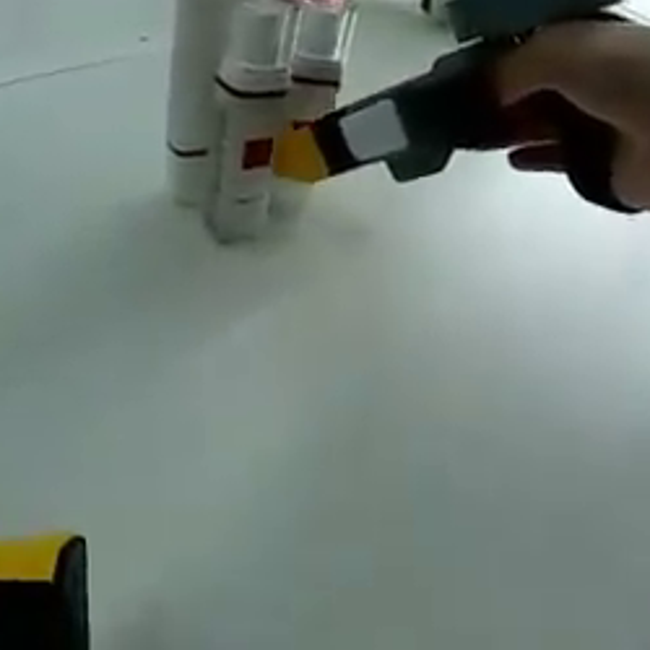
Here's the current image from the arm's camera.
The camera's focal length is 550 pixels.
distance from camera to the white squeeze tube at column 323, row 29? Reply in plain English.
Around 23.7 cm.
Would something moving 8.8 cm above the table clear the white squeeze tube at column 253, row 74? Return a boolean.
false
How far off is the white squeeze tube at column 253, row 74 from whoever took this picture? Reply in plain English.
The camera is 21.4 cm from the white squeeze tube at column 253, row 74.
